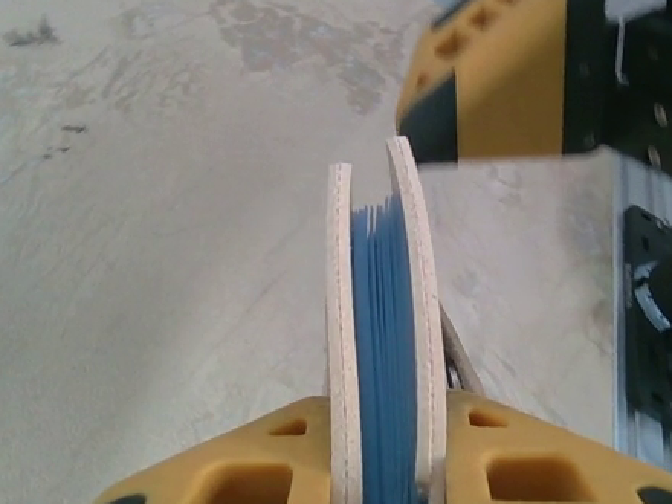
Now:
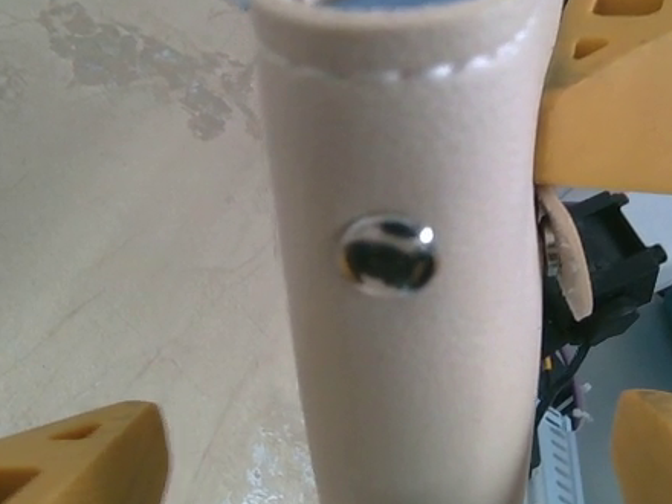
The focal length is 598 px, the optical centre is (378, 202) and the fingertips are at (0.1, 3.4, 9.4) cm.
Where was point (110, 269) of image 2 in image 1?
[291, 248]
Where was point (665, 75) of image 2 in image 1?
out of view
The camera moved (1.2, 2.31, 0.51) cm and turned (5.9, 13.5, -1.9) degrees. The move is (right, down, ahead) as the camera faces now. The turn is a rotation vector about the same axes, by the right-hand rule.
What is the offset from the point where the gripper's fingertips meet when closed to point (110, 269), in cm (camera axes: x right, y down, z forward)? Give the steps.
In image 1: (291, 248)
Lens distortion: small
Without the rotation = (291, 248) rotated by (-5.9, -13.5, 1.9) degrees = (134, 310)
Parallax in y = 310 − 269 = 41 px
Pixels from centre = 310 − 202 = 108 px
Depth = (focal length × move down − pixels from centre × move ahead) ÷ parallax = (598 × 2.31 − 108 × 0.51) ÷ 41 = (1381.38 − 55.08) ÷ 41 = 1326.3 ÷ 41 = 32.3 cm
Right of the camera ≈ -14.6 cm
Down from the camera ≈ 3.6 cm
From the fingertips = (right, down, depth) − fingertips = (-14.6, 3.6, 32.3) − (0.1, 3.4, 9.4) = (-14.7, 0.2, 22.9) cm
Is that point where the fingertips would close? no
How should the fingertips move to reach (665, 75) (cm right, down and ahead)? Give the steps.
In image 1: out of view, so can't triangulate
Estimated depth ≈ 8.9 cm
Right of the camera = (x − centre x) × depth ÷ focal length = (665 − 378) × 8.9 ÷ 598 = 4.3 cm
Down from the camera = (y − centre y) × depth ÷ focal length = (75 − 202) × 8.9 ÷ 598 = -1.9 cm
From the fingertips = (right, down, depth) − fingertips = (4.3, -1.9, 8.9) − (0.1, 3.4, 9.4) = (4.2, -5.3, -0.5) cm
Is that point where the fingertips would close? no
